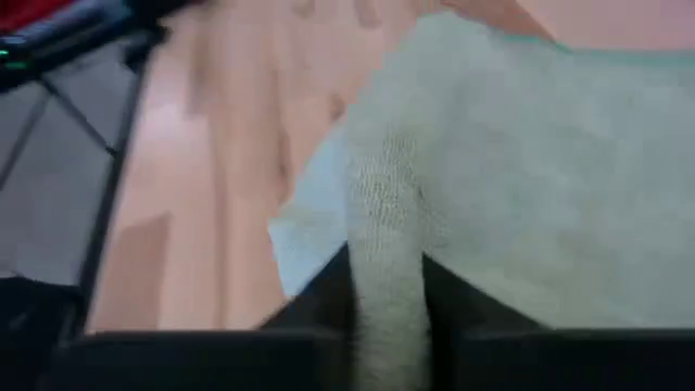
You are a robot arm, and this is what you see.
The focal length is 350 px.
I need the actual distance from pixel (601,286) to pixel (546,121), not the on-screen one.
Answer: ~8.4 centimeters
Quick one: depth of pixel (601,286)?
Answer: ~13.1 centimeters
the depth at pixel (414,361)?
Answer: ~7.0 centimeters
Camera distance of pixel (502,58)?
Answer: ~19.9 centimeters
